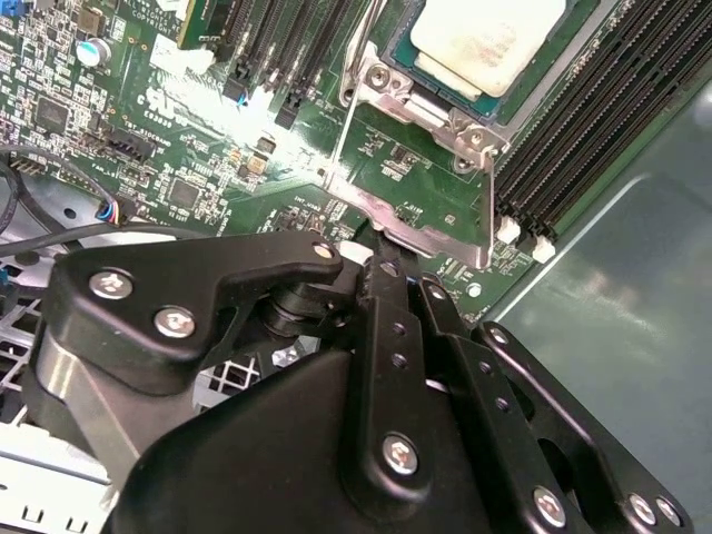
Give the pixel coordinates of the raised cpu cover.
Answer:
[414,218]

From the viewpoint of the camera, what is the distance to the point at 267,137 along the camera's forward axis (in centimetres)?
18.3

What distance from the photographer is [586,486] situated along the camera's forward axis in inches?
3.46

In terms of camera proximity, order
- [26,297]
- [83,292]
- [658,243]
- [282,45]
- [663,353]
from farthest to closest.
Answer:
[663,353] > [26,297] > [658,243] > [282,45] > [83,292]

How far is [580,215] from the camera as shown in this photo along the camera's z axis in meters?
0.202

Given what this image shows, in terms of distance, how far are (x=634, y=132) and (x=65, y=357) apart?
0.674 feet

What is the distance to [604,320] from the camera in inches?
8.68

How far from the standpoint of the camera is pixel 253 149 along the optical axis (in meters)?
0.186

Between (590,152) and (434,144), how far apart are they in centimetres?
6.5

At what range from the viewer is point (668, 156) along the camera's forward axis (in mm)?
176

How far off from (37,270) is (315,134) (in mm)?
167

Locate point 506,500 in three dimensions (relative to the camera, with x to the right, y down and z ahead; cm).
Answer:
(2.3, 3.5, 6.5)

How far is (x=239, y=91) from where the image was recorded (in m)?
0.156

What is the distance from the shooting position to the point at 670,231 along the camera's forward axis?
0.183 meters

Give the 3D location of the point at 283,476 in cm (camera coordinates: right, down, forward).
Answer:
(-0.9, 2.8, 5.8)

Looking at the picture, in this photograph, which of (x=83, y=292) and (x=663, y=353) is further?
(x=663, y=353)

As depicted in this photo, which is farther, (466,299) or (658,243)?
(466,299)

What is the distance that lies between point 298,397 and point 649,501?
2.75 inches
